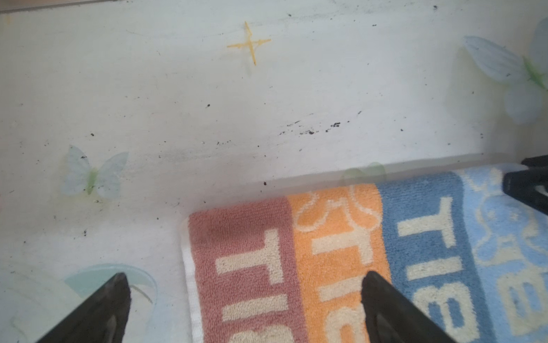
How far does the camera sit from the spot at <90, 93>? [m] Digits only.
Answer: 0.154
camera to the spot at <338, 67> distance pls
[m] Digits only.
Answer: 0.195
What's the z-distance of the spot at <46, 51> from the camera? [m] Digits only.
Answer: 0.151
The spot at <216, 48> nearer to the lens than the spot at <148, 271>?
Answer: no
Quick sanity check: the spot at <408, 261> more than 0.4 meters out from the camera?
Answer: no
